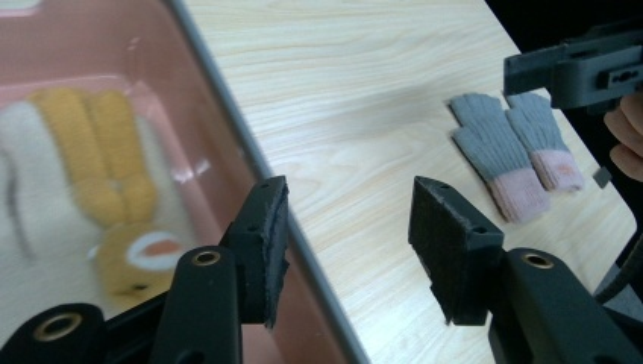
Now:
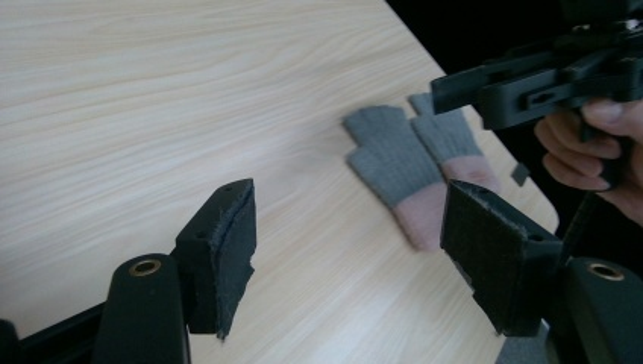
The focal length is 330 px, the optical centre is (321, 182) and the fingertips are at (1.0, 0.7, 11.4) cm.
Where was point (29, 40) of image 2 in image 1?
[230, 8]
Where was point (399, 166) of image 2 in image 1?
[496, 147]
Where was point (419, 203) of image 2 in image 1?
[512, 181]
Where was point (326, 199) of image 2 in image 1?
[435, 164]
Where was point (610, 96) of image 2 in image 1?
out of view
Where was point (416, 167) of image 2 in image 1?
[510, 151]
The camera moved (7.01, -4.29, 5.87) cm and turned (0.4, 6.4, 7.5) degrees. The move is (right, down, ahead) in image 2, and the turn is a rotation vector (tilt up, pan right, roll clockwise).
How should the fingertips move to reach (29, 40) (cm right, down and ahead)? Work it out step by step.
In image 1: (230, 8)
Lens distortion: small
With the camera's turn undone = (230, 8) rotated by (-0.4, -6.4, -7.5) degrees = (166, 20)
Parallax in x = 166 - 29 = 137 px
Pixels from centre = 166 - 321 = -155 px
Depth = (focal length * move right - pixels from centre * move ahead) / parallax = (330 * 7.01 - (-155) * 5.87) / 137 = (2313.3 - (-909.85)) / 137 = 3223.15 / 137 = 23.5 cm
Right of the camera ~ -21.0 cm
Down from the camera ~ -10.2 cm
Offset = (right, down, depth) - fingertips = (-21.0, -10.2, 23.5) - (1.0, 0.7, 11.4) = (-22.0, -10.9, 12.1) cm
Between the fingers? no
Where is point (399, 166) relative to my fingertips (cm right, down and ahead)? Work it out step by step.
In image 1: (496, 147)
Lens distortion: small
With the camera's turn undone = (496, 147) rotated by (-0.4, -6.4, -7.5) degrees = (446, 132)
Parallax in x = 446 - 399 = 47 px
Pixels from centre = 446 - 321 = 125 px
Depth = (focal length * move right - pixels from centre * move ahead) / parallax = (330 * 7.01 - 125 * 5.87) / 47 = (2313.3 - 733.75) / 47 = 1579.55 / 47 = 33.6 cm
Right of the camera = (x - centre x) * depth / focal length = (399 - 321) * 33.6 / 330 = 7.9 cm
Down from the camera = (y - centre y) * depth / focal length = (166 - 182) * 33.6 / 330 = -1.6 cm
Offset = (right, down, depth) - fingertips = (7.9, -1.6, 33.6) - (1.0, 0.7, 11.4) = (6.9, -2.3, 22.2) cm
Between the fingers? no
